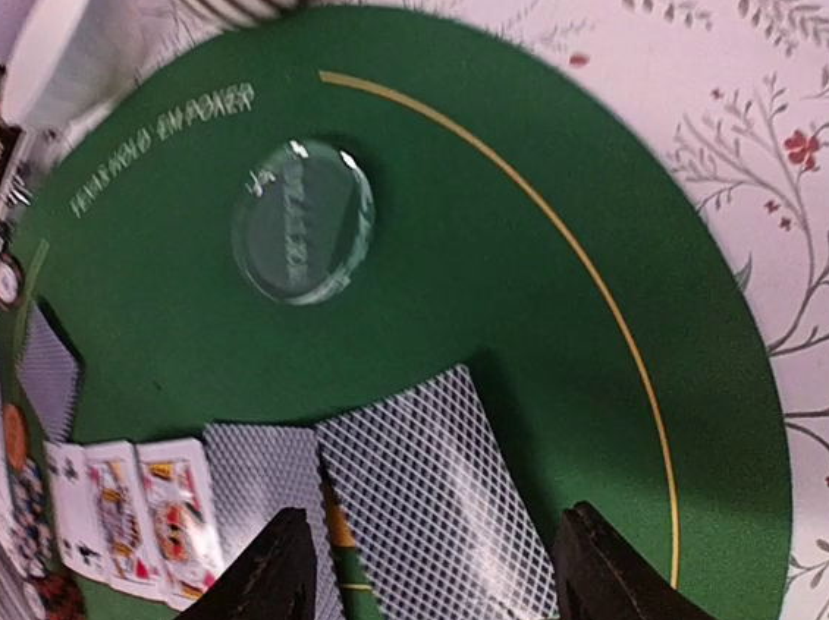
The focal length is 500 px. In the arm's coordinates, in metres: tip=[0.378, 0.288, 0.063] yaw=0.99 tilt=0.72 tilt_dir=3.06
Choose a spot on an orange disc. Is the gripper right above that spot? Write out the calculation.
Orange disc: pixel (16, 427)
Going straight down, the gripper lands at: (498, 479)
Gap right in the image ≈ -0.355 m
Gap up in the image ≈ -0.020 m, ignoring height (the point only appears above the landing spot because of the viewpoint)
Image right, in the arm's axes = (cos(yaw), sin(yaw)) = (cos(0.99), sin(0.99)) = (0.549, 0.836)
Image up, in the arm's axes = (-sin(yaw), cos(yaw)) = (-0.836, 0.549)
Move = gap right × image right + gap up × image up = -0.355 × (0.549, 0.836) + (-0.020) × (-0.836, 0.549) = (-0.178, -0.308) m
Goal = tip + move = (0.378, 0.288) + (-0.178, -0.308) = (0.200, -0.020) m
Length of the move = √((-0.178)² + (-0.308)²) = 0.356 m
Lined up (within 0.02 m)? 0.356 ≥ 0.02, so no
